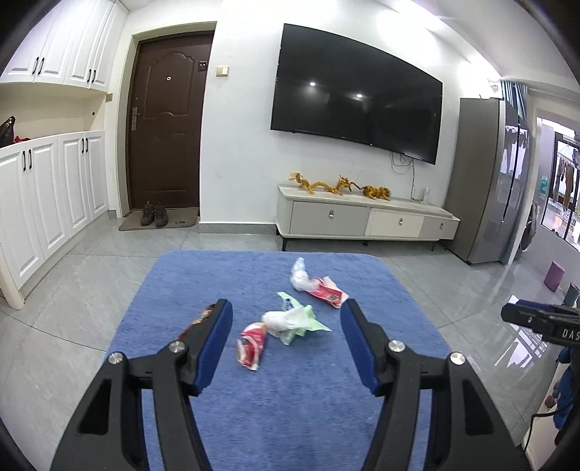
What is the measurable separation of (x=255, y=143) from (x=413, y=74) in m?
1.525

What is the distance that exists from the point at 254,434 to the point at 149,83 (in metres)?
2.621

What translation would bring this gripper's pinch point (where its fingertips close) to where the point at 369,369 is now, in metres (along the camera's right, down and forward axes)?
(0.031, 0.012, -0.062)

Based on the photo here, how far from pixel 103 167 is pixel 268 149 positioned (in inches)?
65.70

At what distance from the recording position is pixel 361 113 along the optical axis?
4.606ft

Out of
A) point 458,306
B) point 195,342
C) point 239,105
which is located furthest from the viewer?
point 239,105

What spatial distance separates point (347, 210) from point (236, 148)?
0.908 meters

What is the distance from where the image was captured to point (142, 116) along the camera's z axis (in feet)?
5.369

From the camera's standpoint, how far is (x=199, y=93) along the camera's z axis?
1.668 m

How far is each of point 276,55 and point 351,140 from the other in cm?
86.5

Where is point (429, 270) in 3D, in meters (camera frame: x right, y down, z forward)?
(1.166, 0.211, 1.538)

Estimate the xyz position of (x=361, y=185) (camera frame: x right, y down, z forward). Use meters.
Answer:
(0.633, -0.495, 1.752)

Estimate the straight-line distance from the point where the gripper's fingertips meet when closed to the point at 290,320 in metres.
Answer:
0.198

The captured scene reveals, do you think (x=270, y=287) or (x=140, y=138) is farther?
(x=140, y=138)

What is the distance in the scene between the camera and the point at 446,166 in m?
1.801

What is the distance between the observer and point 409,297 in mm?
440

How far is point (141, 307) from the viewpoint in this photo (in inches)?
13.14

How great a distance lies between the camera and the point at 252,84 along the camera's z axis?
125.9 centimetres

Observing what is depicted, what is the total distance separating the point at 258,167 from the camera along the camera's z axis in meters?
1.560

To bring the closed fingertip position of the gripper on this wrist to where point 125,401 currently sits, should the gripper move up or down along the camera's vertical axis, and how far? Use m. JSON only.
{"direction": "down", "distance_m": 0.018}

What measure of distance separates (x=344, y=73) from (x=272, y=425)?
6.047 feet

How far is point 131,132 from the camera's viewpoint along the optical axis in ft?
5.491

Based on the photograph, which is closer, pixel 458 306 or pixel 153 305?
pixel 153 305

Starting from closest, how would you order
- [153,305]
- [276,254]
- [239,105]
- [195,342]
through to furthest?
[195,342], [153,305], [276,254], [239,105]

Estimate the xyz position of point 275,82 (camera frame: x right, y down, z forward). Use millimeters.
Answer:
(-76, -1146, 1270)

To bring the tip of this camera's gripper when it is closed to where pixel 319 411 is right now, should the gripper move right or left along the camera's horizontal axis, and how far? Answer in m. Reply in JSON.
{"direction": "right", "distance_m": 0.042}

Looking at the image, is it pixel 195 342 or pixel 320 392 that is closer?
pixel 195 342
